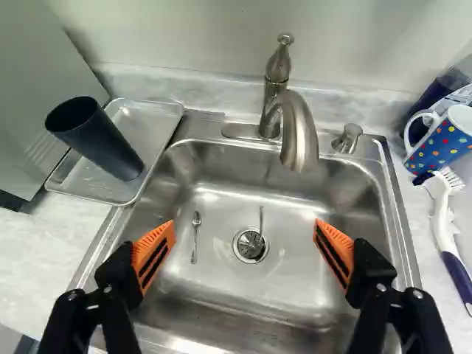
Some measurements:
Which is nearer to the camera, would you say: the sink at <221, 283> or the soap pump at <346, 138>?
The soap pump.

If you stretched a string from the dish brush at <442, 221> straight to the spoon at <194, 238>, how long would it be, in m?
0.602 m.

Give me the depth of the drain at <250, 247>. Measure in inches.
21.8 in.

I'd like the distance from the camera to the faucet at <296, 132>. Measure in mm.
224 mm.

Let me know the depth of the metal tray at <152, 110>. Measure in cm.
53.5 cm.

